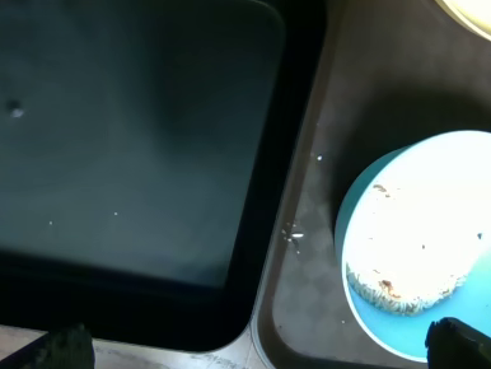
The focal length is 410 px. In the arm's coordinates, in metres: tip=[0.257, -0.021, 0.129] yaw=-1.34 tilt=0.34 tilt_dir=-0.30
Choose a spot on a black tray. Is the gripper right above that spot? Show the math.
Black tray: pixel (207, 52)
Spot straight below the gripper: (212, 215)
Gap right in the picture ≈ -0.002 m
Gap up in the picture ≈ 0.086 m
Picture right, in the arm's axes = (cos(yaw), sin(yaw)) = (cos(-1.34), sin(-1.34)) = (0.229, -0.973)
Picture up, in the arm's axes = (-sin(yaw), cos(yaw)) = (0.973, 0.229)
Move = gap right × picture right + gap up × picture up = -0.002 × (0.229, -0.973) + 0.086 × (0.973, 0.229) = (0.083, 0.022) m
Goal = tip + move = (0.257, -0.021) + (0.083, 0.022) = (0.340, 0.001) m
Distance to move = √(0.083² + 0.022²) = 0.086 m
Lined up (within 0.02 m)? 0.086 ≥ 0.02, so no
